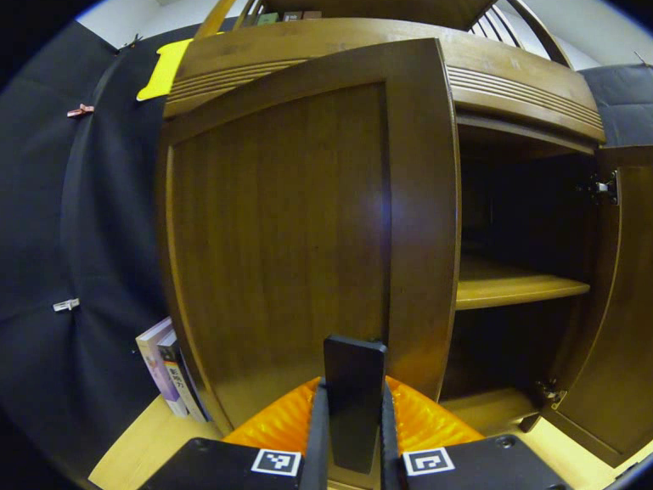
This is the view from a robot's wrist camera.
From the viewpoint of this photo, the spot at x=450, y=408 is 38 centimetres away.
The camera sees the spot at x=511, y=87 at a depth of 21 centimetres.
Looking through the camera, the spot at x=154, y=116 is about 63 centimetres away.
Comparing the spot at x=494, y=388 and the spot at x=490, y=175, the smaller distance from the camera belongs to the spot at x=494, y=388.
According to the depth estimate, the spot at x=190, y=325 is 25 centimetres from the camera.
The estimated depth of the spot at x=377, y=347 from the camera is 11 centimetres.
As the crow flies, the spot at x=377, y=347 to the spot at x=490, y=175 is 62 centimetres.
